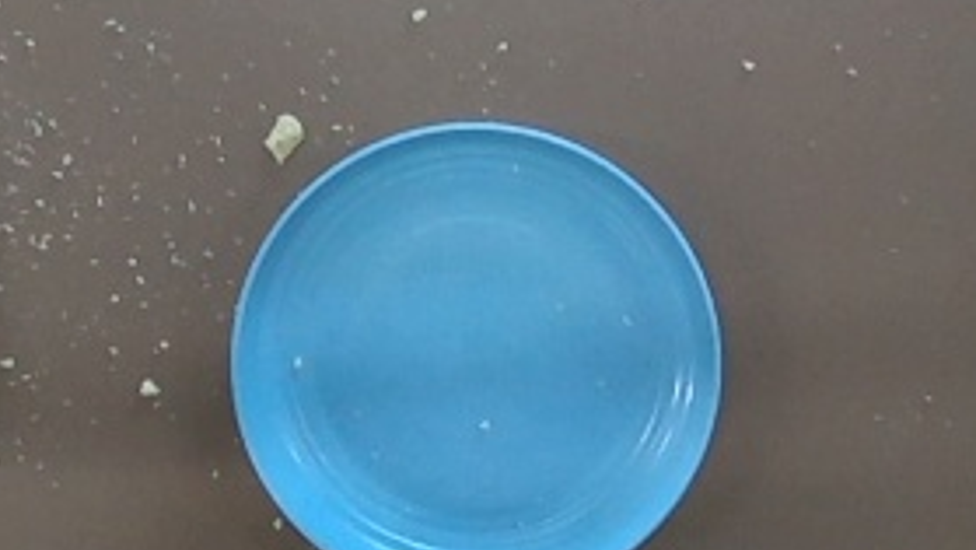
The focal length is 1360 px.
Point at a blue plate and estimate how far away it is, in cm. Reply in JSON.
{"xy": [477, 341], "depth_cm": 56.4}
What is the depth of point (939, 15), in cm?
55.2
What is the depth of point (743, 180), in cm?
56.1
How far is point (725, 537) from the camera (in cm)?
57.4
